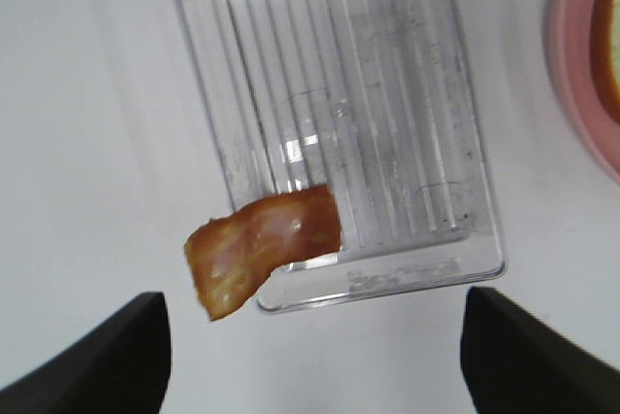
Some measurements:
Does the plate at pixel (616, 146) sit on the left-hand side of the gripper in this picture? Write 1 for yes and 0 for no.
0
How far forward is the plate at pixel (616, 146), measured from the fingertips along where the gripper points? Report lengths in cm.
16.4 cm
